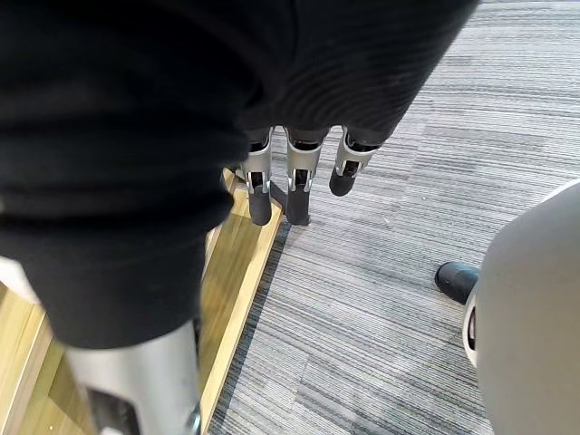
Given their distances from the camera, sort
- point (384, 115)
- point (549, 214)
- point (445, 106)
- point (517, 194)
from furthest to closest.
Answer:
1. point (445, 106)
2. point (517, 194)
3. point (549, 214)
4. point (384, 115)

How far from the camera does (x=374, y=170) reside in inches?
23.81

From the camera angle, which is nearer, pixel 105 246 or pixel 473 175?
pixel 105 246

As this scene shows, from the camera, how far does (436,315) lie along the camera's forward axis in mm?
502

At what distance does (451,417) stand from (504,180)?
429mm

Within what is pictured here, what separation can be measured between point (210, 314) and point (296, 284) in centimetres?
19.9

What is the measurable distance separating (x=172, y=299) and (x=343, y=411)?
0.61 meters

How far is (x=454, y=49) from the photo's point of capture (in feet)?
1.93

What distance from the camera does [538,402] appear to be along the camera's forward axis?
0.514 feet

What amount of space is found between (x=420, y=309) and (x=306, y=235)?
10.83 inches

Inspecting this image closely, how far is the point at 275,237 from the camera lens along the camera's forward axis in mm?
674

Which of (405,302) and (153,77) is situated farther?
(405,302)

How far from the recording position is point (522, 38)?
53.6cm

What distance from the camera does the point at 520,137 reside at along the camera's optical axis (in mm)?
504

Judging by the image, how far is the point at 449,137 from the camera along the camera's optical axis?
555 mm

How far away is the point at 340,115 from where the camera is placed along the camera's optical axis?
0.249 feet

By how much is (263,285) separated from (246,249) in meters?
0.12

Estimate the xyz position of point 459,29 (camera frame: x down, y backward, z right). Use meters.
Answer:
(-0.041, -0.057, 0.037)

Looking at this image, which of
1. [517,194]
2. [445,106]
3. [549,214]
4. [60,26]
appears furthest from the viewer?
[445,106]

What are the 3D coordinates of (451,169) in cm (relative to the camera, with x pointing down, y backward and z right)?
(-11.5, -54.1, 33.6)

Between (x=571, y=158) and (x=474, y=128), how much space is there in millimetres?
162

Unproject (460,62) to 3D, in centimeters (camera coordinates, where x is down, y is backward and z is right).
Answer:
(-35.0, -57.8, 38.0)

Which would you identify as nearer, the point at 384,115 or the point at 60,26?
the point at 60,26
